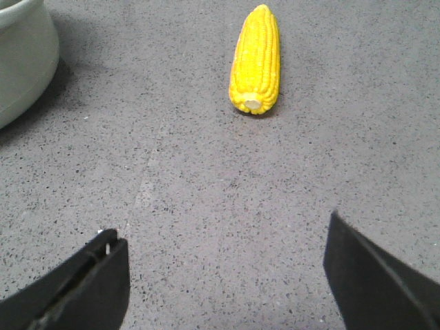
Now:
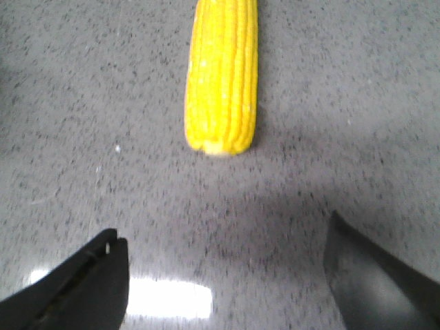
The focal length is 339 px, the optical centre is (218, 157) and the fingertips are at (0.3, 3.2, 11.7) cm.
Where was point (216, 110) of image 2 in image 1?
[253, 71]
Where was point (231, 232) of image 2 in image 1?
[259, 161]
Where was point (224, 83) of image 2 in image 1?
[259, 59]
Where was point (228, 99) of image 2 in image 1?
[262, 66]
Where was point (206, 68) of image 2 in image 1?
[247, 53]
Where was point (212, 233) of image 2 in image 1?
[244, 161]
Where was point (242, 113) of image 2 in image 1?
[270, 76]
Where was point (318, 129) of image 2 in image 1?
[322, 108]
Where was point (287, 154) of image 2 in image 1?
[300, 120]
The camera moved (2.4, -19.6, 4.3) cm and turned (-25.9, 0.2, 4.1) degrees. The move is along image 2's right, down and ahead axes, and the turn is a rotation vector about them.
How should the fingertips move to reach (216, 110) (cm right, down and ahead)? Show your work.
In image 1: (253, 71)
Lens distortion: small
Without the rotation = (253, 71) rotated by (25.9, -0.2, -4.1) degrees = (247, -132)
Shift in y = -132 − 110 = -242 px
Pixels from centre = -132 − 157 = -289 px
Depth = (focal length × move down − pixels from centre × move ahead) / shift = (339 × (-19.6) − (-289) × 4.3) / (-242) = (-6644.4 − (-1242.7)) / (-242) = -5401.7 / (-242) = 22.3 cm
Right of the camera = (x − centre x) × depth / focal length = (216 − 218) × 22.3 / 339 = -0.1 cm
Down from the camera = (y − centre y) × depth / focal length = (110 − 157) × 22.3 / 339 = -3.1 cm
From the fingertips = (right, down, depth) − fingertips = (-0.1, -3.1, 22.3) − (0.3, 3.2, 11.7) = (-0.4, -6.3, 10.6) cm
Would the fingertips close on that exact spot? no
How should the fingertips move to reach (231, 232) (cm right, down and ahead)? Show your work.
In image 1: (259, 161)
Lens distortion: small
Without the rotation = (259, 161) rotated by (25.9, -0.2, -4.1) degrees = (256, -6)
Shift in y = -6 − 232 = -238 px
Pixels from centre = -6 − 157 = -163 px
Depth = (focal length × move down − pixels from centre × move ahead) / shift = (339 × (-19.6) − (-163) × 4.3) / (-238) = (-6644.4 − (-700.9)) / (-238) = -5943.5 / (-238) = 25.0 cm
Right of the camera = (x − centre x) × depth / focal length = (231 − 218) × 25.0 / 339 = 1.0 cm
Down from the camera = (y − centre y) × depth / focal length = (232 − 157) × 25.0 / 339 = 5.5 cm
From the fingertips = (right, down, depth) − fingertips = (1.0, 5.5, 25.0) − (0.3, 3.2, 11.7) = (0.7, 2.3, 13.3) cm
Would the fingertips close on that exact spot? no
